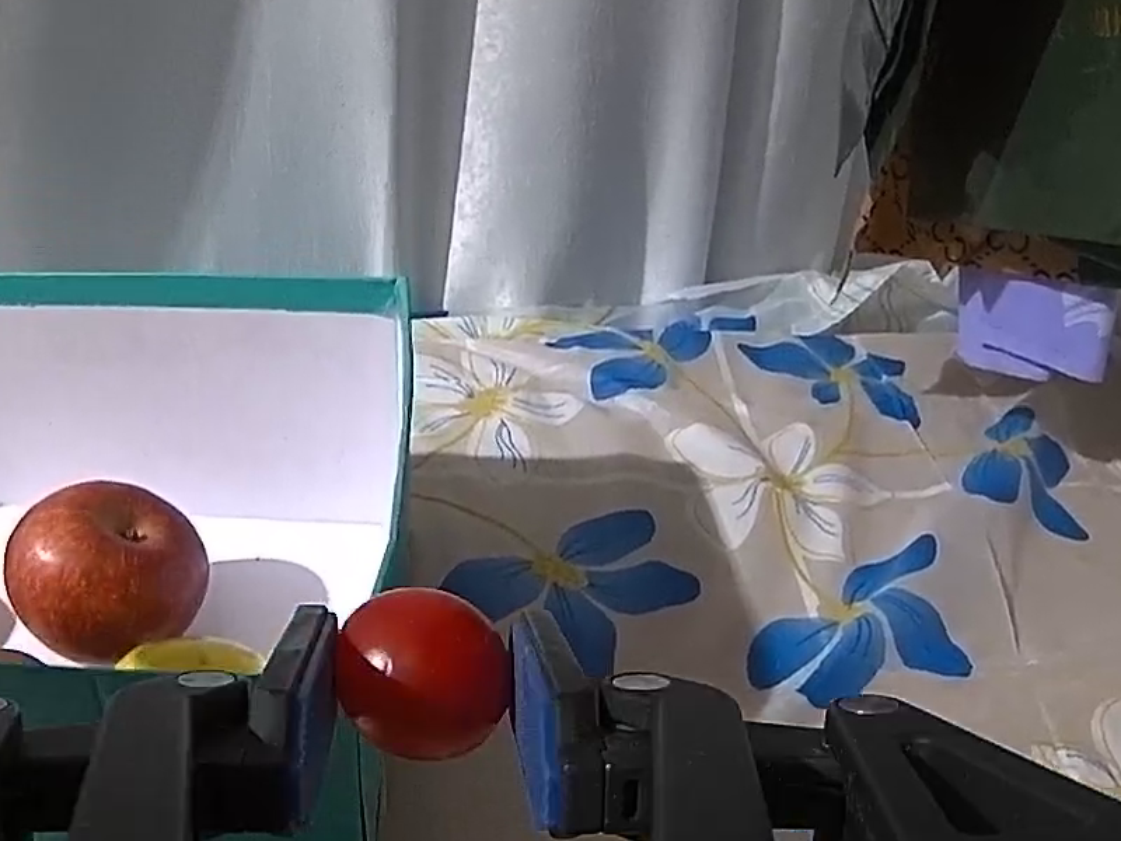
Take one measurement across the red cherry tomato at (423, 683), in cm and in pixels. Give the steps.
Real span ≈ 2.1 cm
Edges: (423, 589), (423, 759)
Apparent span = 759 − 589 = 170 px
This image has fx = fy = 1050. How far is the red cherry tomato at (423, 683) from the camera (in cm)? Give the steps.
Distance = focal length × real span / apparent span = 1050 × 2.1 / 170 = 13.0 cm
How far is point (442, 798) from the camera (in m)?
0.30
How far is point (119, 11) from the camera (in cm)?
50.0
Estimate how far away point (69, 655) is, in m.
0.33
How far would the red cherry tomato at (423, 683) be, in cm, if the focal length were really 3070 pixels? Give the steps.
Distance = focal length × real span / apparent span = 3070 × 2.1 / 170 = 37.9 cm
